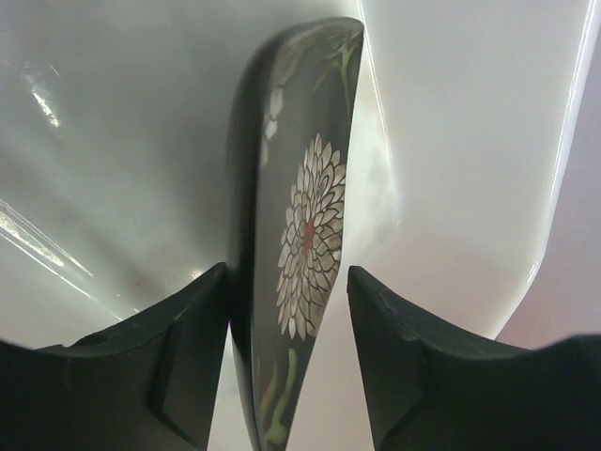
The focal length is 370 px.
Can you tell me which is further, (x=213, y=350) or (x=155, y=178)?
(x=155, y=178)

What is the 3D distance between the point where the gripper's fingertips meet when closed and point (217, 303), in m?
0.034

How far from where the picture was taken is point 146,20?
16.0 centimetres

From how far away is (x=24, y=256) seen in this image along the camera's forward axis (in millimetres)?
169

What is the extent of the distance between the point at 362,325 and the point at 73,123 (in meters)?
0.147

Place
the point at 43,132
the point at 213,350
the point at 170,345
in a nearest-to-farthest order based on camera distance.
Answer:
the point at 170,345 < the point at 213,350 < the point at 43,132

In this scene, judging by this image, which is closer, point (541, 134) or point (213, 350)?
point (213, 350)

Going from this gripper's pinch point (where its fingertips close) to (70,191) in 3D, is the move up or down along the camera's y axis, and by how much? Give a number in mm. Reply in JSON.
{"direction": "up", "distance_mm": 35}

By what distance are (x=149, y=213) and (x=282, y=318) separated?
10.4 centimetres

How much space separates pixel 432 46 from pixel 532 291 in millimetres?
313

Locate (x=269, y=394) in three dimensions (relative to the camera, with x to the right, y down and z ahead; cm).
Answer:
(-0.9, 6.0, 13.4)

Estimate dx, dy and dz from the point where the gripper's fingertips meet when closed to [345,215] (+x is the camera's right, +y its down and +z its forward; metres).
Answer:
(0.045, -0.029, 0.162)

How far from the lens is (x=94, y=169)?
0.172 metres

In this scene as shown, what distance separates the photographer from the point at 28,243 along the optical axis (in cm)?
16.7

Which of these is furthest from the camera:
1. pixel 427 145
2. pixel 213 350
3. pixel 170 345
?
pixel 427 145

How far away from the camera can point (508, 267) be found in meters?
0.307

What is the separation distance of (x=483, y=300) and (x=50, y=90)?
325mm

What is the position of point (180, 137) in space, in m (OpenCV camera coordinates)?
(-0.059, -0.048, 0.192)

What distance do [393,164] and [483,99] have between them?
0.101m

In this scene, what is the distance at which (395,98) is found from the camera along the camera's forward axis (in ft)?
0.877

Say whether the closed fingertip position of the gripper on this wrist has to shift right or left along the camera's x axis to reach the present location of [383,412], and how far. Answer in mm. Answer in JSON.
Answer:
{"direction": "right", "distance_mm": 26}

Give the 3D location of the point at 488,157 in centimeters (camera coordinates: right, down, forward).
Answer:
(13.4, -4.9, 25.0)

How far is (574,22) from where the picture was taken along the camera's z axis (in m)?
0.169

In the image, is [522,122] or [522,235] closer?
[522,122]

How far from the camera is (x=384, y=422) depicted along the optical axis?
99mm

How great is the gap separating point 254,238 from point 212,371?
48 mm

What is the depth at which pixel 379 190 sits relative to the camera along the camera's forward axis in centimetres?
32.9
